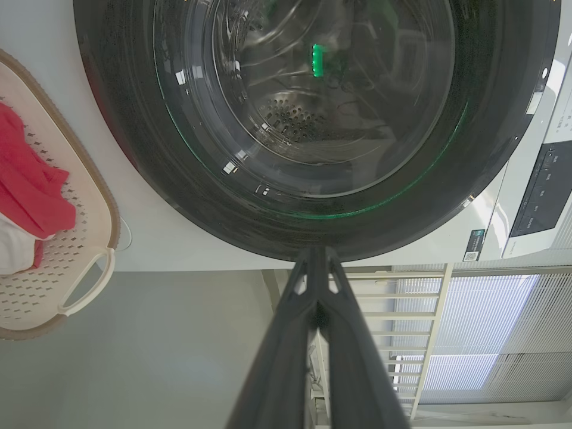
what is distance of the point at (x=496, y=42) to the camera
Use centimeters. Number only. 24.9
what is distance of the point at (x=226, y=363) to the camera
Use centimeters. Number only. 112.9
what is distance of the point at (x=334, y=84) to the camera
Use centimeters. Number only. 34.9
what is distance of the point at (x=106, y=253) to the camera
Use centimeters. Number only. 44.5
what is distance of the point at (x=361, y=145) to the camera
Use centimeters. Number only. 37.7
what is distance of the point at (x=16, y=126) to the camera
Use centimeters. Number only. 35.4
